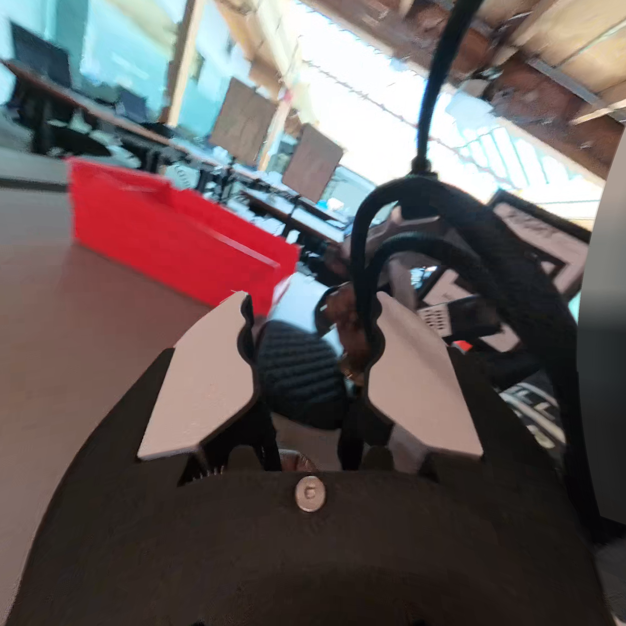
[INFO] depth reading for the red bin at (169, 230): 0.3 m.
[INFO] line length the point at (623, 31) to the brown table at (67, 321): 4.5 m.
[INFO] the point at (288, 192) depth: 3.5 m.
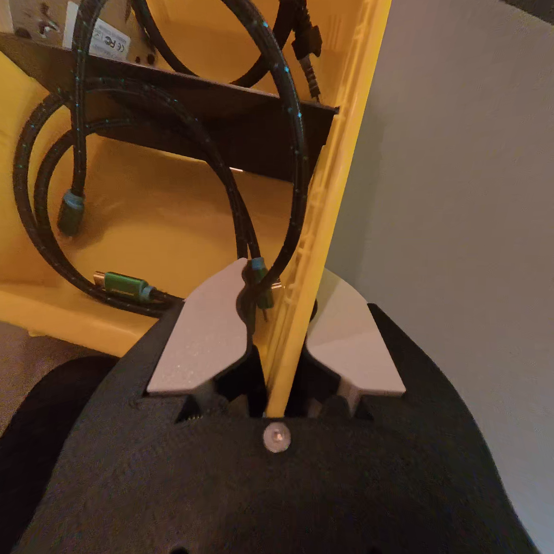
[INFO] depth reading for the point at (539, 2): 0.2 m.
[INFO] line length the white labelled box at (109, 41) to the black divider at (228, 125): 0.1 m.
